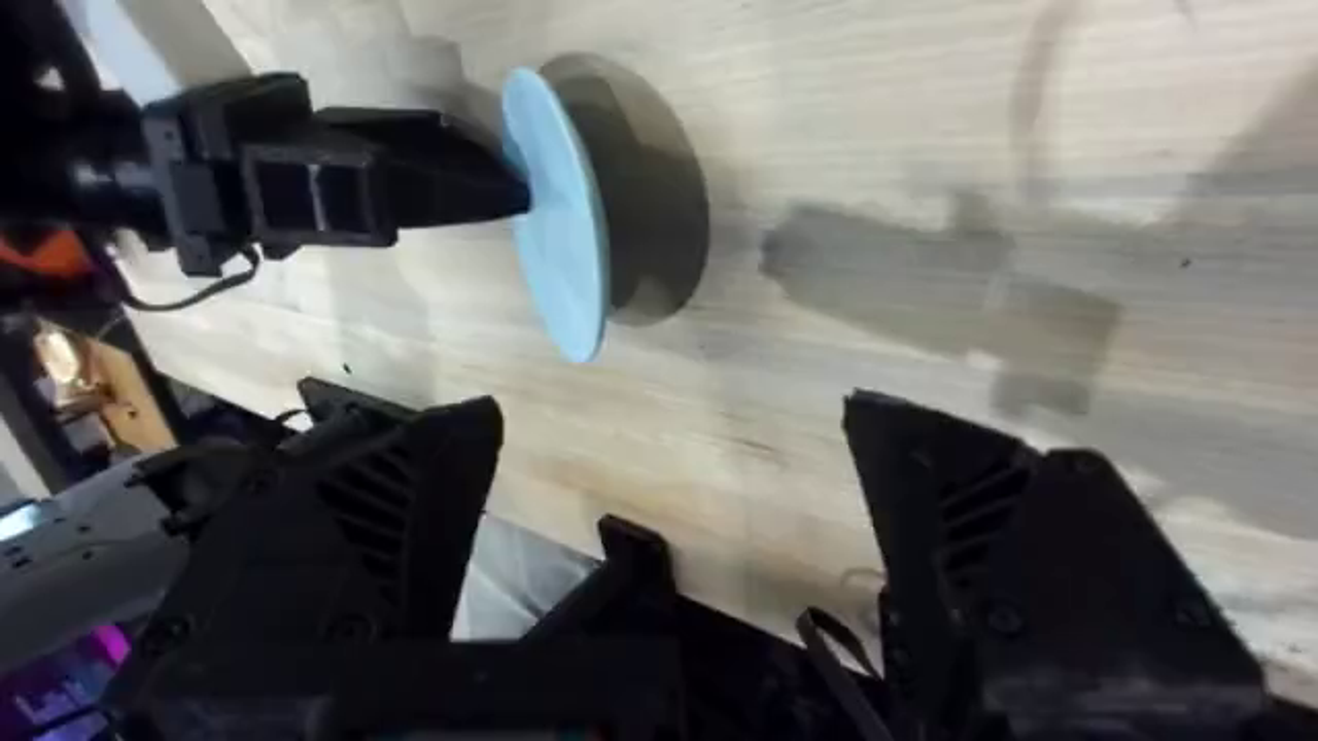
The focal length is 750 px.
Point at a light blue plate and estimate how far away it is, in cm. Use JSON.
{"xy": [561, 233], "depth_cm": 29.6}
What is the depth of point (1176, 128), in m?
0.181
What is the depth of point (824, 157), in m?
0.242
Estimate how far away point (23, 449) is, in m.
1.903
